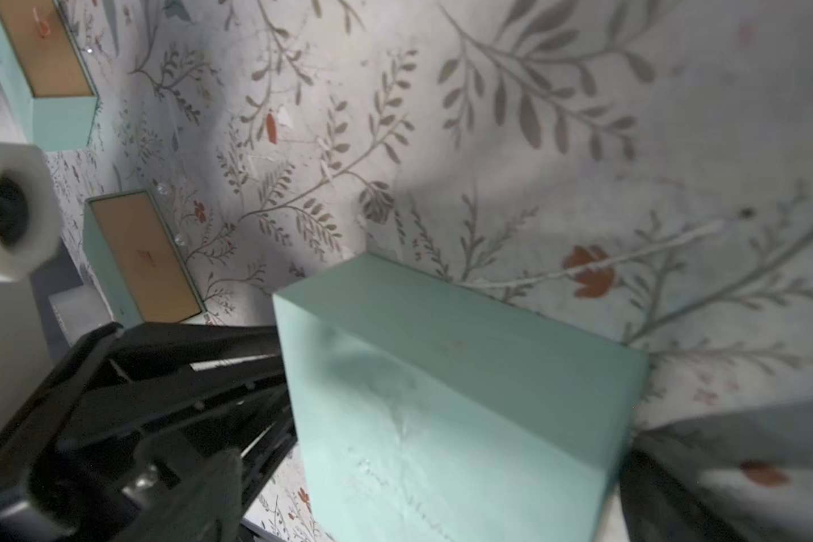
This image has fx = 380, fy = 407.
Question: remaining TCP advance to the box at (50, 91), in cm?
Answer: 21.3 cm.

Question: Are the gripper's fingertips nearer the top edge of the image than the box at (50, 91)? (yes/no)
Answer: No.

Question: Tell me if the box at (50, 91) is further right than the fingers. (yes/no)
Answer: No.

